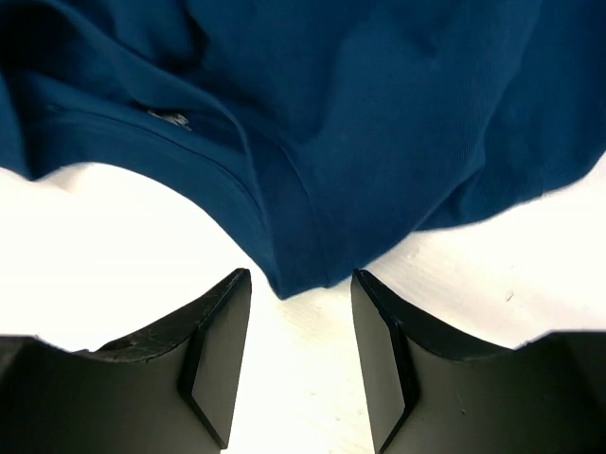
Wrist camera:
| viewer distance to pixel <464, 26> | 13.3 centimetres |
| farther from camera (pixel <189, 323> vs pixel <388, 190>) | pixel <388, 190> |
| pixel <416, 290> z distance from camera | 18.9 centimetres |
